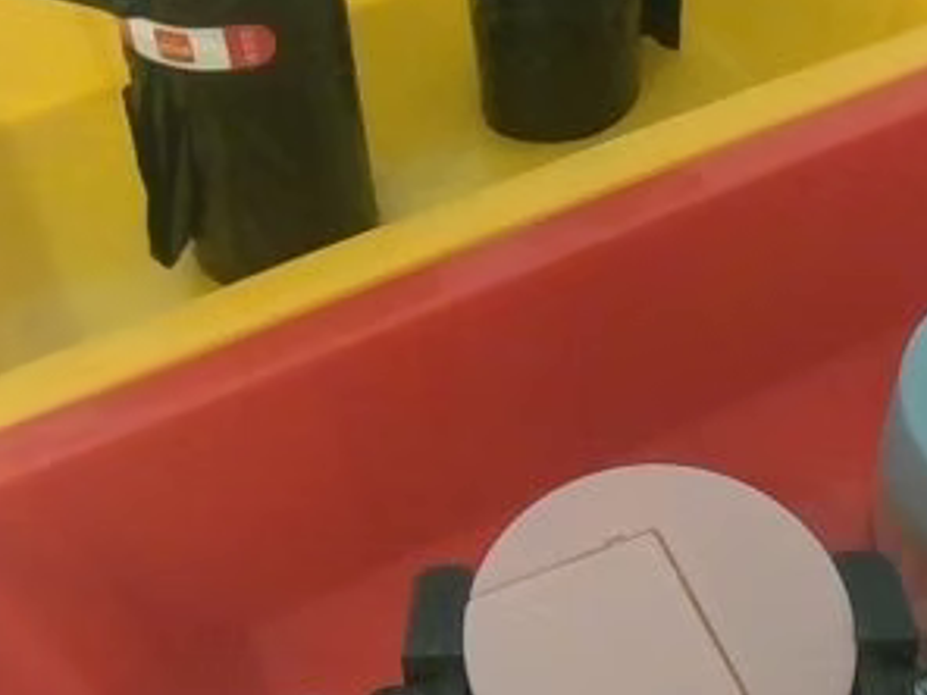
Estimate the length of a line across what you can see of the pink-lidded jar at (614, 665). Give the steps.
Physical size ~ 4.8 cm
Opposite edges: (472, 674), (854, 652)
Size in the image = sqrt((854 - 472)**2 + (674 - 652)**2) = 383 px
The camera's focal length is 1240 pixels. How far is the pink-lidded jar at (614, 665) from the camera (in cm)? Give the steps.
Distance = focal length * physical size / size in the image = 1240 * 4.8 / 383 = 15.5 cm
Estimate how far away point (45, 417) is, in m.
0.189
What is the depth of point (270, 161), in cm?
26.5
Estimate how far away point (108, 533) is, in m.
0.200
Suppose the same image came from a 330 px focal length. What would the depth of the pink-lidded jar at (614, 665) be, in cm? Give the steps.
Distance = focal length * physical size / size in the image = 330 * 4.8 / 383 = 4.1 cm
